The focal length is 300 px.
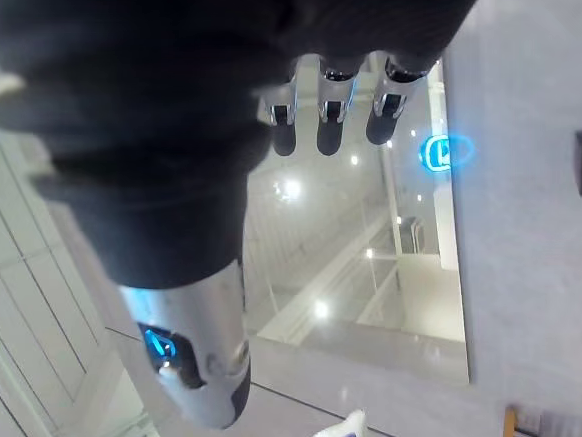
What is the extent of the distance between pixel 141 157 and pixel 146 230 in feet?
0.052

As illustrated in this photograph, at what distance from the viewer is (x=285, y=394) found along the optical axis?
1057mm

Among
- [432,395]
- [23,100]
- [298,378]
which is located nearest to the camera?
[23,100]

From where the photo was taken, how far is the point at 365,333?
82.2cm

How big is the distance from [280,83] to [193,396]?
0.087m

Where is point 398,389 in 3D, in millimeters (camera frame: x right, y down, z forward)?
(286, 457, 798)

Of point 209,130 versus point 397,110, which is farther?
point 397,110

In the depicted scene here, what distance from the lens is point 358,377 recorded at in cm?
85.8

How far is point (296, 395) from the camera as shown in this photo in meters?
1.027

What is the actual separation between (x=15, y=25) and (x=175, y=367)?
3.05 inches

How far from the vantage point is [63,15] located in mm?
34

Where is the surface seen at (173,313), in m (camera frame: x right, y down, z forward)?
(-0.027, 0.022, 0.067)

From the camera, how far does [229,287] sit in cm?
7.4

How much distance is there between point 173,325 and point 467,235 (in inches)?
25.08

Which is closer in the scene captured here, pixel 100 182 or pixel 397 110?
pixel 100 182

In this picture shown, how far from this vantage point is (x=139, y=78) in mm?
41

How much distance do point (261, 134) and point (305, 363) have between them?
1021 millimetres

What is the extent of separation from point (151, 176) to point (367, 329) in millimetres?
861

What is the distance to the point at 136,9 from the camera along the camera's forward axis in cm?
3.6

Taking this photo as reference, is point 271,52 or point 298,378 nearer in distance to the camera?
point 271,52

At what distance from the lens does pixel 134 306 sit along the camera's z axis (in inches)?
2.64

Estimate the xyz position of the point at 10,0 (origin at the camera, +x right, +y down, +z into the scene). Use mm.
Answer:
(-33, -26, 34)

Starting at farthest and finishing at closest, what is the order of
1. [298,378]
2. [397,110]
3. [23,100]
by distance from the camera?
[298,378]
[397,110]
[23,100]
